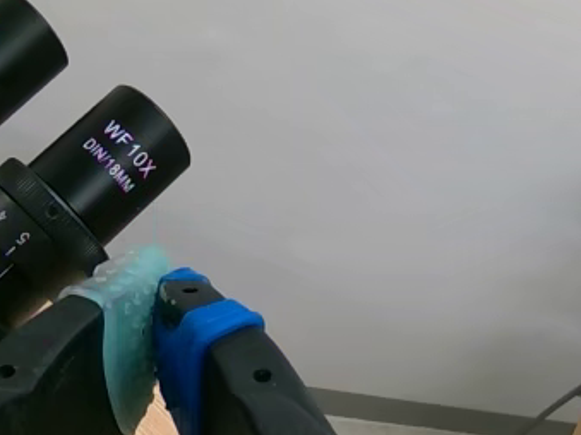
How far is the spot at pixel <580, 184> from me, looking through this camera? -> 112.2 centimetres
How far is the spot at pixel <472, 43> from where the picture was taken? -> 98.7 centimetres
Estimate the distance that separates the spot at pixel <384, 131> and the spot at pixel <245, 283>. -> 38.7 centimetres
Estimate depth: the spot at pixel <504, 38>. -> 98.3 centimetres
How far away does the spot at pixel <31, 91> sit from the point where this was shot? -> 19.5 centimetres
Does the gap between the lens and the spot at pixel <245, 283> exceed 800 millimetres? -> yes
